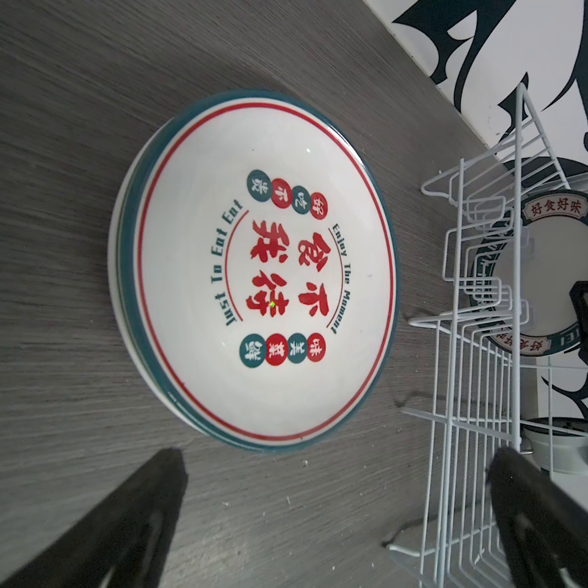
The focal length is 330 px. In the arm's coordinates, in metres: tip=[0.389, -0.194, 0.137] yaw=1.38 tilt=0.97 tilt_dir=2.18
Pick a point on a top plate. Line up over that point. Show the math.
Top plate: at (254, 243)
Going straight down, the gripper lands at: (330, 468)
Offset right in the picture ~ 0.035 m, ignoring height (the point only appears left of the landing spot because of the viewpoint)
Offset up in the picture ~ 0.091 m
Picture right, in the arm's axes = (cos(yaw), sin(yaw)) = (cos(1.38), sin(1.38)) = (0.190, 0.982)
Picture up, in the arm's axes = (-sin(yaw), cos(yaw)) = (-0.982, 0.190)
Move = offset right * picture right + offset up * picture up = 0.035 * (0.190, 0.982) + 0.091 * (-0.982, 0.190) = (-0.083, 0.052) m
Goal = tip + move = (0.389, -0.194) + (-0.083, 0.052) = (0.306, -0.142) m
Distance to move = sqrt((-0.083)**2 + 0.052**2) = 0.098 m
Lined up before moving (within 0.02 m)? 0.098 >= 0.02, so no
